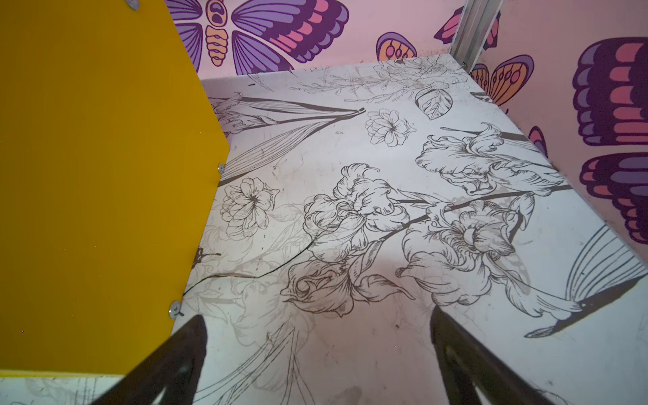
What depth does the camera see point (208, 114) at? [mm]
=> 216 mm
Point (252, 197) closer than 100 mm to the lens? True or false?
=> false
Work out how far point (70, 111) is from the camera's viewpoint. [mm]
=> 98 mm
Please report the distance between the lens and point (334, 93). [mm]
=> 317 mm
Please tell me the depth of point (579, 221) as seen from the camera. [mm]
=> 185 mm
